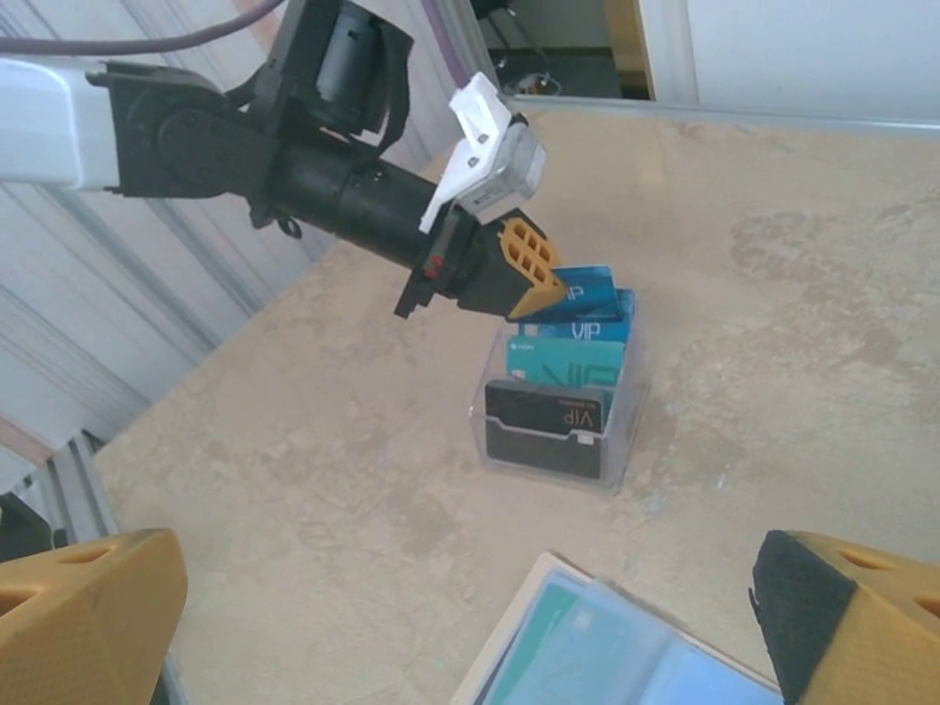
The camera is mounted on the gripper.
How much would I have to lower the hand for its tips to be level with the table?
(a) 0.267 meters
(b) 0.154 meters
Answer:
a
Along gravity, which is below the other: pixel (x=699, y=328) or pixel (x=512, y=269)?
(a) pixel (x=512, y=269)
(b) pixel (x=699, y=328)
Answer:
b
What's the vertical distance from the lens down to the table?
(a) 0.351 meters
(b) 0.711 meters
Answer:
a
